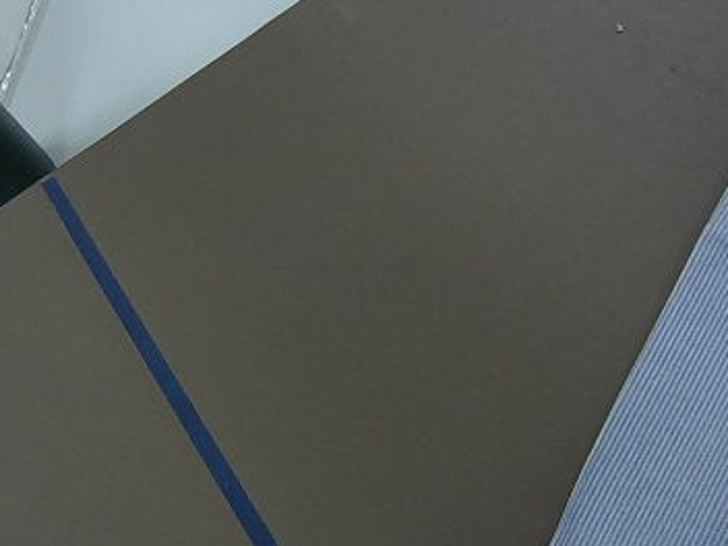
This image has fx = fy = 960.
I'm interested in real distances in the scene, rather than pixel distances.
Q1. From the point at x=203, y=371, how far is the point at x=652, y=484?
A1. about 9 inches

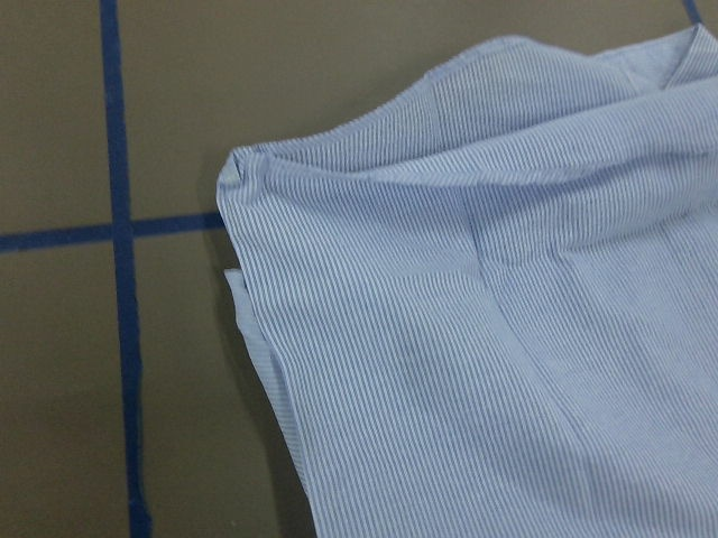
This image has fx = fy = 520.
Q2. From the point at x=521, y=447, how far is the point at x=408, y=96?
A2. about 8 inches

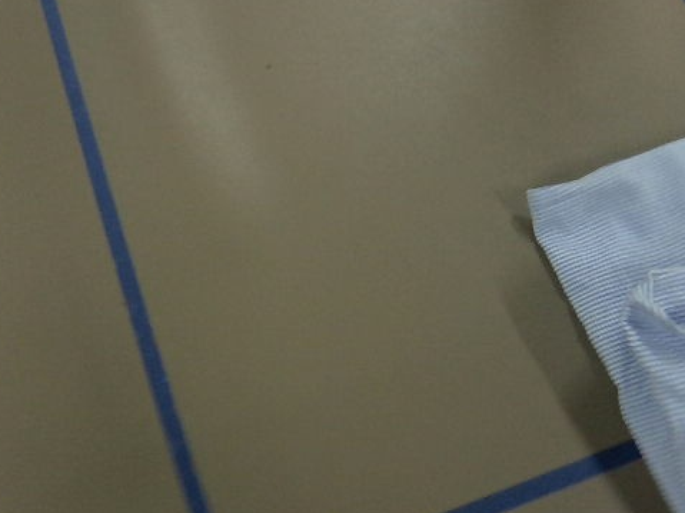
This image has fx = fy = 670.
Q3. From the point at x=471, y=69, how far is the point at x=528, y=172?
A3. about 3 inches

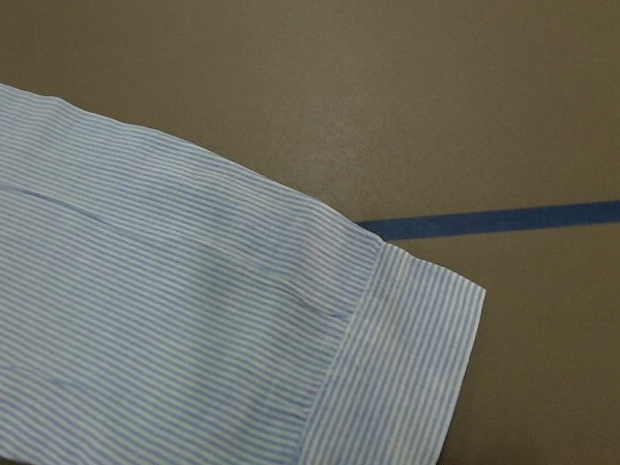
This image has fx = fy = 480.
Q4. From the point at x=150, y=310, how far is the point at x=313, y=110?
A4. about 5 inches

